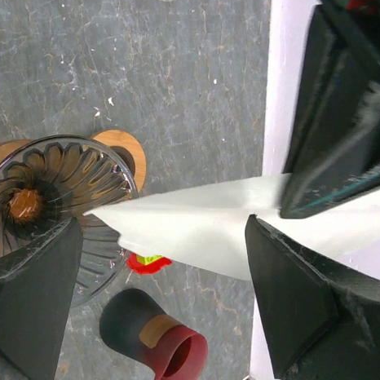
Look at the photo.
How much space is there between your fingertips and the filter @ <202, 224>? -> 2.3 cm
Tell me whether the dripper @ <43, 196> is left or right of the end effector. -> left
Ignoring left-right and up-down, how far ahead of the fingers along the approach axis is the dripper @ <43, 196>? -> 8.3 cm
